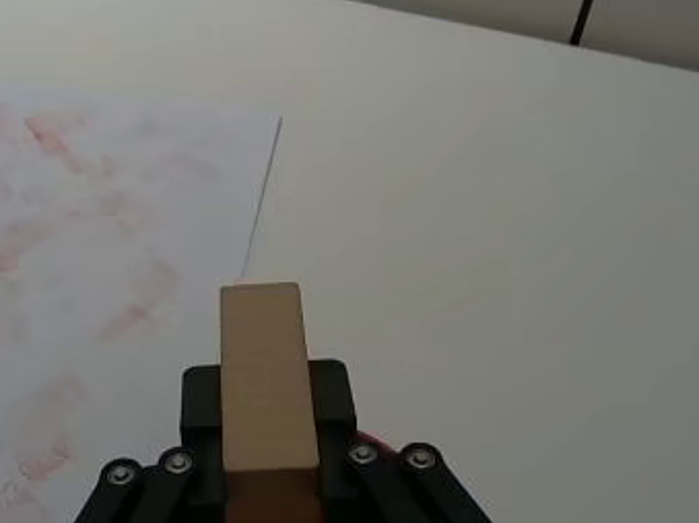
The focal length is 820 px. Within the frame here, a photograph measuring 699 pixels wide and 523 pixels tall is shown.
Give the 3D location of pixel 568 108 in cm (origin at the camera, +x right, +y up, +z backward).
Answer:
(9.4, 6.8, -36.4)

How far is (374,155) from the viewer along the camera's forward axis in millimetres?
321

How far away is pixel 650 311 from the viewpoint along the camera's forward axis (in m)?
0.282

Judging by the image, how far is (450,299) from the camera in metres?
0.272

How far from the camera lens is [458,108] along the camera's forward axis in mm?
354

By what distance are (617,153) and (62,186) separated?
221 mm

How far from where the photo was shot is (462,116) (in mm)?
349

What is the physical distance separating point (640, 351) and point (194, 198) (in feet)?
0.506

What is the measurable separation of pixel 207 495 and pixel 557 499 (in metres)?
0.114

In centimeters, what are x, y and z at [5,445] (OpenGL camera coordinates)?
(-9.0, -4.8, -20.7)

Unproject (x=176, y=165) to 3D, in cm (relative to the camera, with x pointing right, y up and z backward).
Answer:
(-6.5, 3.6, -29.9)

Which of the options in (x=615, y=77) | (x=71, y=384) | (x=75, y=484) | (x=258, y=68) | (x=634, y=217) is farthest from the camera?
(x=615, y=77)

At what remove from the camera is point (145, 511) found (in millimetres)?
136

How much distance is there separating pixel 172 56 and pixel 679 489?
0.832ft

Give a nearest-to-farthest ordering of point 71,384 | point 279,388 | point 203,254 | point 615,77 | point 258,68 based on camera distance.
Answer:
point 279,388, point 71,384, point 203,254, point 258,68, point 615,77

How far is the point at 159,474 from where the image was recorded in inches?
5.69

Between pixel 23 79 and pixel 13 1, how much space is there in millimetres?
73

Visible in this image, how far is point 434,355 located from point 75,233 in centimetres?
12.3

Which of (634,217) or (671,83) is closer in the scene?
(634,217)

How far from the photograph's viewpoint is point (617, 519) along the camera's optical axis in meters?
0.225

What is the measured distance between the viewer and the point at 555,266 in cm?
29.0

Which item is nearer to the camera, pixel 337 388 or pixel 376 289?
pixel 337 388

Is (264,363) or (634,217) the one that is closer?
(264,363)
